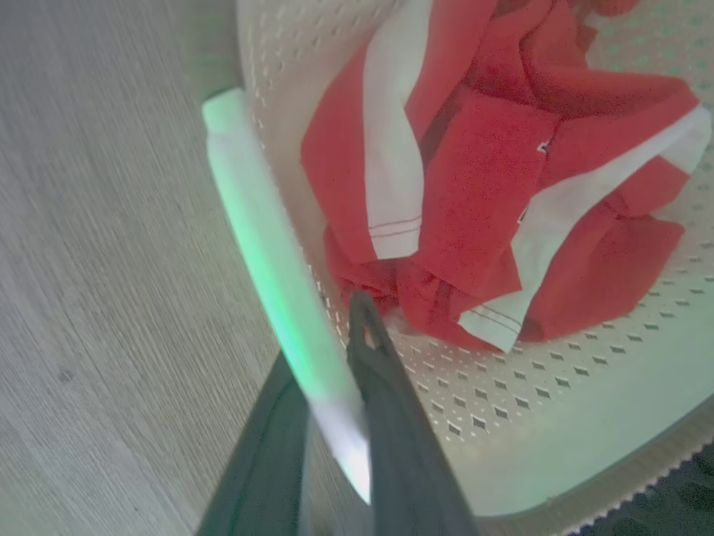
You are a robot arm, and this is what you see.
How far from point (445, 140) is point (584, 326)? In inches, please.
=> 5.1 in
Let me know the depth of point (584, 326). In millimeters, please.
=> 205 mm
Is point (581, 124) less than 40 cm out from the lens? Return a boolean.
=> True
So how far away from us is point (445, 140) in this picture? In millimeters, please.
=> 169 mm
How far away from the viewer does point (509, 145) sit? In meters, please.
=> 0.163 m
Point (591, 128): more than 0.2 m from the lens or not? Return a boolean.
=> False
